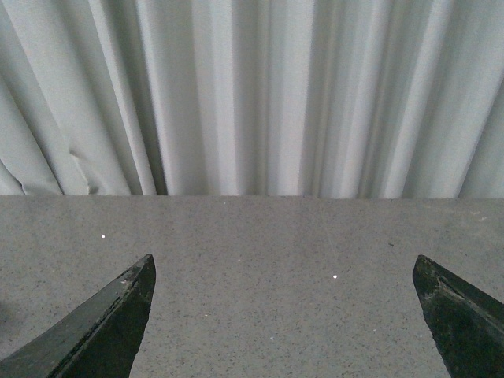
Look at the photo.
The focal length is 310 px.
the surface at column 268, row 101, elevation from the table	19 cm.
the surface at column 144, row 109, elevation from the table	18 cm.
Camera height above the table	35 cm.
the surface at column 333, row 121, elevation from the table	15 cm.
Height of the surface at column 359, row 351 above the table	0 cm.
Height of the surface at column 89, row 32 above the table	32 cm.
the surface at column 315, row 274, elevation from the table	0 cm.
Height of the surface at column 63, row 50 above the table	30 cm.
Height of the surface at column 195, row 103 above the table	19 cm.
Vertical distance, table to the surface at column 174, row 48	29 cm.
